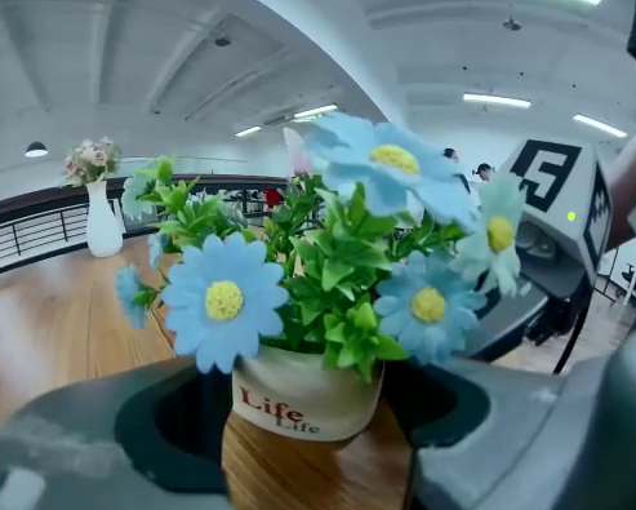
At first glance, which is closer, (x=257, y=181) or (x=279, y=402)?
(x=279, y=402)

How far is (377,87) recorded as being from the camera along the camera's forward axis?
2.18 m

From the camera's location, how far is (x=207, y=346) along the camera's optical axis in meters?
0.06

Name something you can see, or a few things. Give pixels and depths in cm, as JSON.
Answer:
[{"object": "small white pot", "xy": [302, 391], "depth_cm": 8.4}]

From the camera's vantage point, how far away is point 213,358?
0.06 m

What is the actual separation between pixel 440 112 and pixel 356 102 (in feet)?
9.12

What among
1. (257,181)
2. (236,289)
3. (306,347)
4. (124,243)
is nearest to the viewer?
(236,289)

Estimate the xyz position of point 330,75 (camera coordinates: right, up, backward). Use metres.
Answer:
(0.165, 1.859, -1.583)

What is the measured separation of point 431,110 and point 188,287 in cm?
547.9

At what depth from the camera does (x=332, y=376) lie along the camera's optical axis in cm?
8.3

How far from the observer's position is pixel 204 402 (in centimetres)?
6.6

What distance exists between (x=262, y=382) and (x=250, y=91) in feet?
16.52

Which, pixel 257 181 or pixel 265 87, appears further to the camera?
pixel 265 87

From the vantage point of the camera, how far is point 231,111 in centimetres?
402.9

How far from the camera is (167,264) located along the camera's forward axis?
1.176 ft

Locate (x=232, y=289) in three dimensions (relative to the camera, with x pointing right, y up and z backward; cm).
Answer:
(-3.3, -1.4, -7.1)

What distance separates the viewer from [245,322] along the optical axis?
0.07m

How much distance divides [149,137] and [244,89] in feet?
8.87
